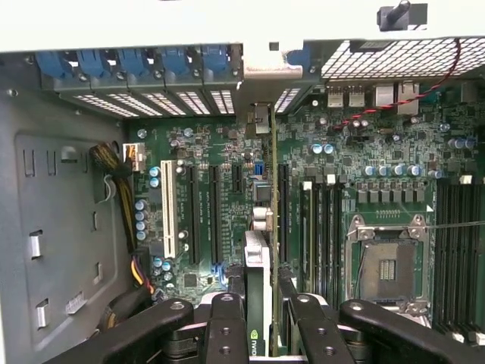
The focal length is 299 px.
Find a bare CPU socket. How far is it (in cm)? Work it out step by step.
Location: (387, 266)
Opposite edges: (346, 259), (428, 259)
Apparent size = 428 - 346 = 82 px
Physical size ≈ 7.7 cm
Depth = focal length · physical size / apparent size = 299 · 7.7 / 82 = 28.1 cm
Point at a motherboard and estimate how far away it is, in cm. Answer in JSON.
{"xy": [379, 197], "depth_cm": 26.7}
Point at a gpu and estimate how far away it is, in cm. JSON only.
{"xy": [259, 266], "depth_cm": 13.2}
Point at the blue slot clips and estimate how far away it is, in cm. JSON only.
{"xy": [137, 64], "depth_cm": 14.7}
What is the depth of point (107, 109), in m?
0.216
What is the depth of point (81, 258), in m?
0.198
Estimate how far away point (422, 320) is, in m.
0.264
